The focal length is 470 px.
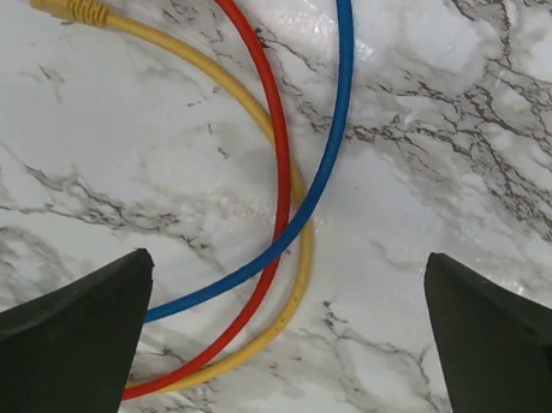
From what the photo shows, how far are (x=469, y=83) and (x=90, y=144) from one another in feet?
0.576

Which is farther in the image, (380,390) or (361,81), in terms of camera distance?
(380,390)

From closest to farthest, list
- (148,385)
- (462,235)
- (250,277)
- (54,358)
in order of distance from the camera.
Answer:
(54,358) → (462,235) → (250,277) → (148,385)

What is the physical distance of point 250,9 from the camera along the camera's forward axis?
0.199m

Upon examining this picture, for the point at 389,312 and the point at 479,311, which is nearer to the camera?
the point at 479,311

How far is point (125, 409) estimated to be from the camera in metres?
0.272

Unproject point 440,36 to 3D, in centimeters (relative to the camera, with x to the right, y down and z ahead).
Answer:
(6.7, -6.9, 18.5)

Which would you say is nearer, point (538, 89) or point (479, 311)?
point (479, 311)

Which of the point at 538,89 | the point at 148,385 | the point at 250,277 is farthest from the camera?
the point at 148,385

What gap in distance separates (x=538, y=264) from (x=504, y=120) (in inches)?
2.60

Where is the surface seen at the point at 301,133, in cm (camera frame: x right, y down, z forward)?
(1.1, -3.2, 20.8)

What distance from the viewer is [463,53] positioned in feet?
0.607

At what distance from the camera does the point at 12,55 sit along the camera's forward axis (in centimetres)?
23.0

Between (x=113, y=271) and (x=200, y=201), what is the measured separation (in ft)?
0.341

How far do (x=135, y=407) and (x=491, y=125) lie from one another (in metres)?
0.238

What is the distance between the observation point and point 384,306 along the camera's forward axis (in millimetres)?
221

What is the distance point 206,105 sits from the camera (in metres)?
0.215

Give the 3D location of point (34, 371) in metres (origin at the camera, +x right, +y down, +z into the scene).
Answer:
(-0.044, 0.030, 0.089)

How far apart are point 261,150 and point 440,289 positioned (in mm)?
112

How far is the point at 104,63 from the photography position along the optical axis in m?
0.220

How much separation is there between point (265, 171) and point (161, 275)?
0.258ft

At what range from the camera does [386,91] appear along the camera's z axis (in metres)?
0.196

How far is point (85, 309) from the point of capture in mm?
108
